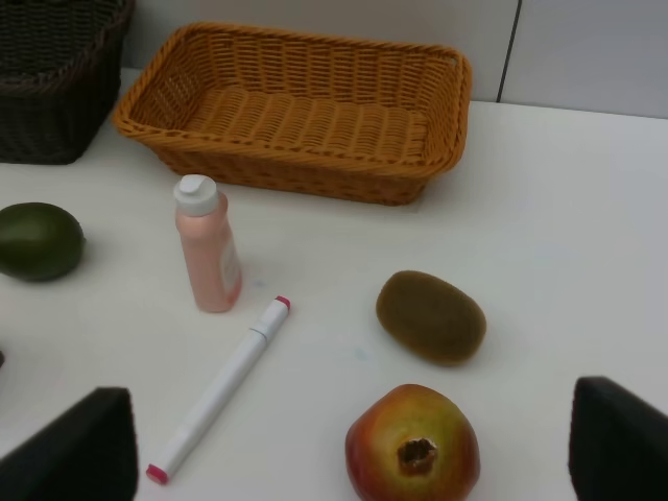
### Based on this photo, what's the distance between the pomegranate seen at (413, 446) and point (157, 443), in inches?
around 6.9 inches

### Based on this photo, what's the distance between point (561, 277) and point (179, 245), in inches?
around 12.2 inches

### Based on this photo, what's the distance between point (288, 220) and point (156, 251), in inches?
around 4.5 inches

